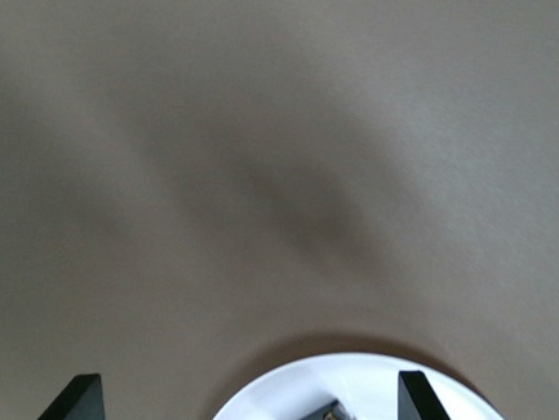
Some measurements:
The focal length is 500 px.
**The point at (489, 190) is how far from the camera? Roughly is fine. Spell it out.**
two hundred forty-two millimetres

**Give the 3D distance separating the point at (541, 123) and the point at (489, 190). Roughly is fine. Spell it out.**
thirty-nine millimetres

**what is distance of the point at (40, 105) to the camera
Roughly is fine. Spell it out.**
two hundred seventy-six millimetres

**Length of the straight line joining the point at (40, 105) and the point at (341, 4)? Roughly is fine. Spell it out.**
one hundred seventy-two millimetres

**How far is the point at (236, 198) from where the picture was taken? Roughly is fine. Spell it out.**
two hundred sixty-four millimetres

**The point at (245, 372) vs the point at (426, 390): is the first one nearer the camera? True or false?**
false

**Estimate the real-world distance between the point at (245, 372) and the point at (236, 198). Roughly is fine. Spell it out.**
ninety-seven millimetres

